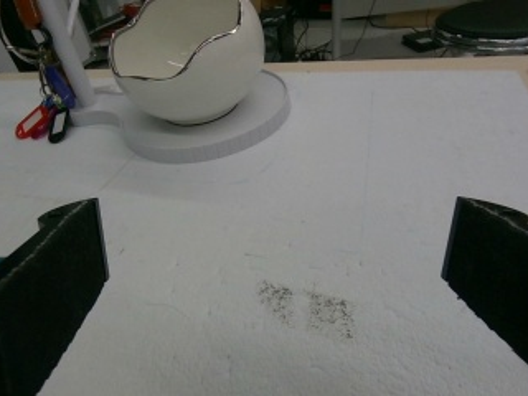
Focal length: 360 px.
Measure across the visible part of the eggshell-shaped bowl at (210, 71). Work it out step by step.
Physical size ≈ 12.9 cm
Edges: (111, 62), (261, 62)
Size in pixels = 261 − 111 = 150 px
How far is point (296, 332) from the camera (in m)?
0.18
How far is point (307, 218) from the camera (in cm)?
23.4
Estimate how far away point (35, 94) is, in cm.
49.8
